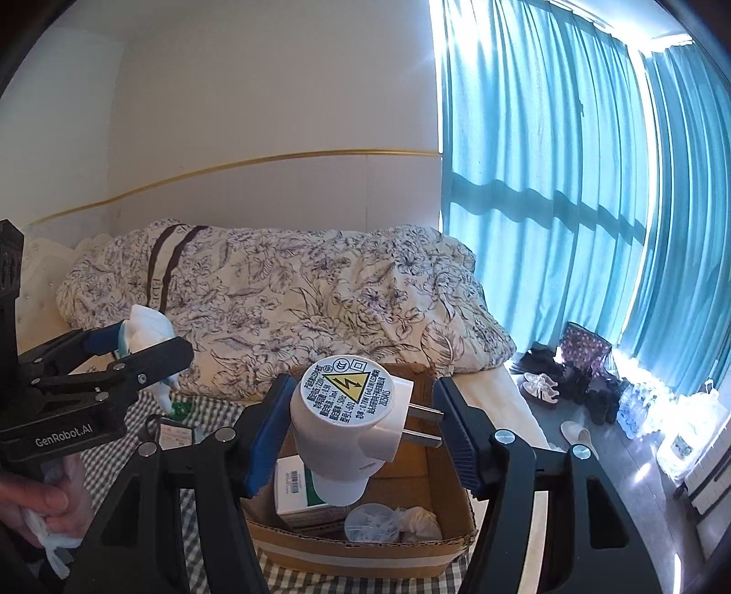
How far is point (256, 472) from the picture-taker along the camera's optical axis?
62mm

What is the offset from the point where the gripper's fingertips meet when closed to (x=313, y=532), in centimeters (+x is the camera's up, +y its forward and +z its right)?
(-26.0, 15.1, -7.0)

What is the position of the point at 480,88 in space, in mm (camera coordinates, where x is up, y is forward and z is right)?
(1052, 969, 554)

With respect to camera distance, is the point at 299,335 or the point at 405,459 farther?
the point at 299,335

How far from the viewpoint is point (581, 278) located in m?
1.336

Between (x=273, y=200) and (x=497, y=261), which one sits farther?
(x=497, y=261)

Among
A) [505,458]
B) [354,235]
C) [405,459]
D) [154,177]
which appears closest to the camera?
[505,458]

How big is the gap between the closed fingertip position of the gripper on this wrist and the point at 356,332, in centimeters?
48.5

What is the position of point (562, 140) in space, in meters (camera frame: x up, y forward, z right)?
(0.874, 1.018, 1.038)

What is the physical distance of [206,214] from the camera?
1.228 meters

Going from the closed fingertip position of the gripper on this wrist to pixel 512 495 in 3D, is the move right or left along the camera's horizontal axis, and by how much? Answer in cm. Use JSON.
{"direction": "right", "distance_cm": 3.3}

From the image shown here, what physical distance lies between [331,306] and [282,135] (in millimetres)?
933

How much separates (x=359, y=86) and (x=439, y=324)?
111.2 centimetres

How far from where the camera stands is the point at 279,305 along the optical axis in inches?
28.58

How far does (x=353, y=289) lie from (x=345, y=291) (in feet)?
0.068

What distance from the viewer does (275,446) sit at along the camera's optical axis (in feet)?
0.265

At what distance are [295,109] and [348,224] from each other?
2.025ft

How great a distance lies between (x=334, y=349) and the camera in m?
0.577

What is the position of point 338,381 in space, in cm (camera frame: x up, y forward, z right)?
(-2.7, 9.8, -0.9)

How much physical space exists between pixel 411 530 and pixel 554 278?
5.038 feet

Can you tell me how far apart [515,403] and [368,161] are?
1080 millimetres

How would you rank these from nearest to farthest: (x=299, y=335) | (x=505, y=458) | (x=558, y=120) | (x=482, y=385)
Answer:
1. (x=505, y=458)
2. (x=482, y=385)
3. (x=299, y=335)
4. (x=558, y=120)

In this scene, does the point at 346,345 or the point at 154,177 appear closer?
the point at 346,345

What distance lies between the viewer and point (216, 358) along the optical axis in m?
0.573

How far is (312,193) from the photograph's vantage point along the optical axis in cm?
118.5

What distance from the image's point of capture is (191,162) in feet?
3.720

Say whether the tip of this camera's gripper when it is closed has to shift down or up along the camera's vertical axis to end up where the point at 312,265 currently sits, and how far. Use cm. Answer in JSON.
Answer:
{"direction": "up", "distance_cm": 15.2}
